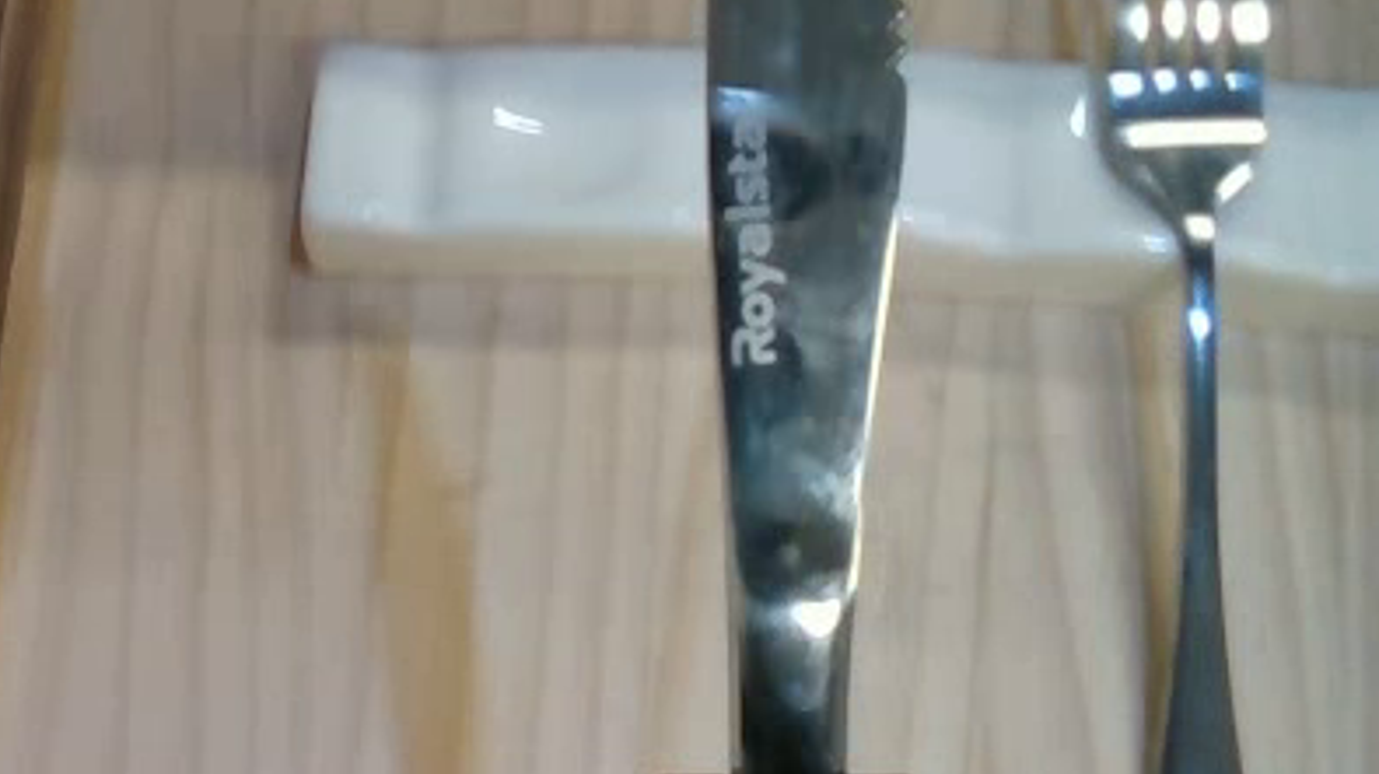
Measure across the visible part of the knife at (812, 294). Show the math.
True span: about 1.4 cm
Edge pixels: (715, 294), (887, 294)
Apparent span = 887 - 715 = 172 px
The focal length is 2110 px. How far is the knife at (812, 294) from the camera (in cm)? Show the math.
Depth = focal length * true span / apparent span = 2110 * 1.4 / 172 = 17.2 cm
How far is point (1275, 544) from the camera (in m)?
0.392
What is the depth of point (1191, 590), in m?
0.385
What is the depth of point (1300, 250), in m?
0.387
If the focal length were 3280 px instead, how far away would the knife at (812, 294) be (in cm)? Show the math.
Depth = focal length * true span / apparent span = 3280 * 1.4 / 172 = 26.7 cm
